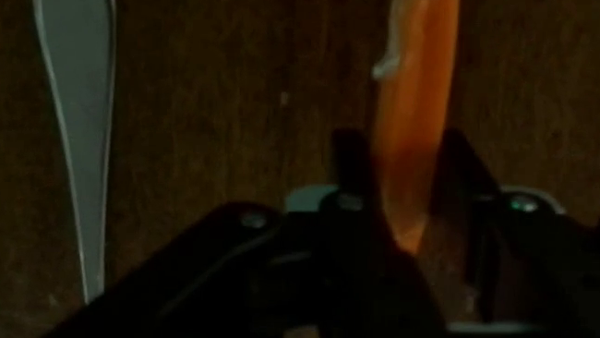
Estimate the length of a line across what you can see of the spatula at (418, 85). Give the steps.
True size ≈ 1.8 cm
Endpoints: (375, 79), (450, 90)
Size in the image = √((450 - 375)² + (90 - 79)²) = 76 px
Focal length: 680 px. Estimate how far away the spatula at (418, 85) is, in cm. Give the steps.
Depth = focal length × true size / size in the image = 680 × 1.8 / 76 = 16.1 cm
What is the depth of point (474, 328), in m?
0.099
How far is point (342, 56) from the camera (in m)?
0.196
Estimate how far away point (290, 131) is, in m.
0.203
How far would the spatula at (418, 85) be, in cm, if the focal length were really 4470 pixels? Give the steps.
Depth = focal length × true size / size in the image = 4470 × 1.8 / 76 = 105.9 cm
